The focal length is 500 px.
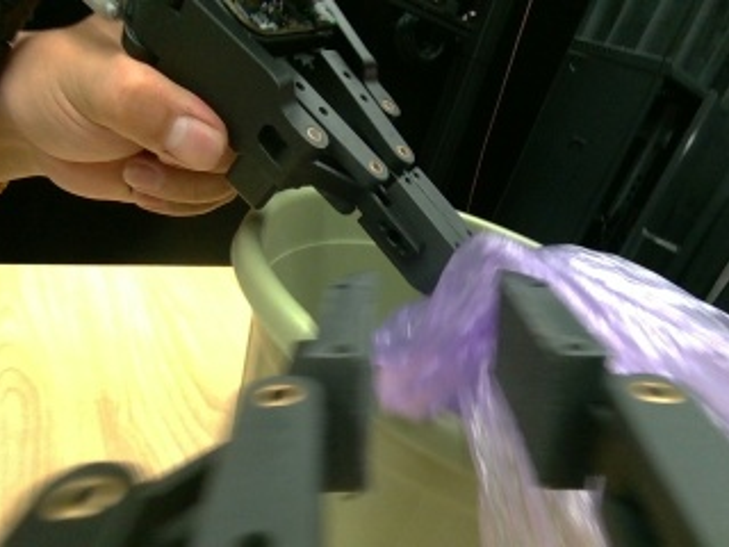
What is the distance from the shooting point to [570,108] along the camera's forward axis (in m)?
1.479

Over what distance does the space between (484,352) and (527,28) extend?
147.3cm

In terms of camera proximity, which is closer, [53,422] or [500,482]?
[500,482]

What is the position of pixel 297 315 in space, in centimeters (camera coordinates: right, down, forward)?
(-1.8, 1.2, 13.9)

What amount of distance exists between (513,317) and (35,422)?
1.114 feet

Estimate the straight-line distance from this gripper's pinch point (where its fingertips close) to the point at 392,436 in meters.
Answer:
0.040

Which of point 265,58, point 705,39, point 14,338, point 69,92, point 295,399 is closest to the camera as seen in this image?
point 295,399

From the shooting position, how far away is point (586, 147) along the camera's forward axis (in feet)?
4.779

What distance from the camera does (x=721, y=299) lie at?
5.730 feet

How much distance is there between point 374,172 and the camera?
158 millimetres

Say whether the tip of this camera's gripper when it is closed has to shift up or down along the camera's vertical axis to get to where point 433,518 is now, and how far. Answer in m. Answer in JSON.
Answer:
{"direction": "down", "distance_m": 0.066}

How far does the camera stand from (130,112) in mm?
157

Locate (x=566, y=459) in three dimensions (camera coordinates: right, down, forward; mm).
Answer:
(31, 29, 75)

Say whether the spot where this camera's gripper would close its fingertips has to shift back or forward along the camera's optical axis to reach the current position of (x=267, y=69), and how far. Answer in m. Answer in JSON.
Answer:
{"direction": "forward", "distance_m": 0.031}

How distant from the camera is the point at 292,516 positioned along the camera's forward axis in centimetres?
4.9

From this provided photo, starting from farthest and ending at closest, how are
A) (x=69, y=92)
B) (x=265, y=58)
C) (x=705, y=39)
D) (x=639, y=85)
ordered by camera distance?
(x=705, y=39) → (x=639, y=85) → (x=69, y=92) → (x=265, y=58)

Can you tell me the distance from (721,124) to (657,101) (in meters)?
0.474

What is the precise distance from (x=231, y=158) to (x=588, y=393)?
5.23 inches

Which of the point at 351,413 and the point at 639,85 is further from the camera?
the point at 639,85

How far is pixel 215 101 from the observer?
15.5 cm

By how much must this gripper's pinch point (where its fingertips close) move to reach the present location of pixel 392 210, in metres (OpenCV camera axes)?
(-0.005, -0.027, 0.052)

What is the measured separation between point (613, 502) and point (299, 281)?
0.209m

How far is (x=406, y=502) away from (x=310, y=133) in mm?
112

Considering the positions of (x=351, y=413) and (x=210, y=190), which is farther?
(x=210, y=190)

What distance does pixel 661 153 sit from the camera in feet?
5.092

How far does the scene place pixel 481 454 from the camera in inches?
3.97

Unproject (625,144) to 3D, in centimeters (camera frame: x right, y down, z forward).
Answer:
(75.9, -37.4, 139.5)
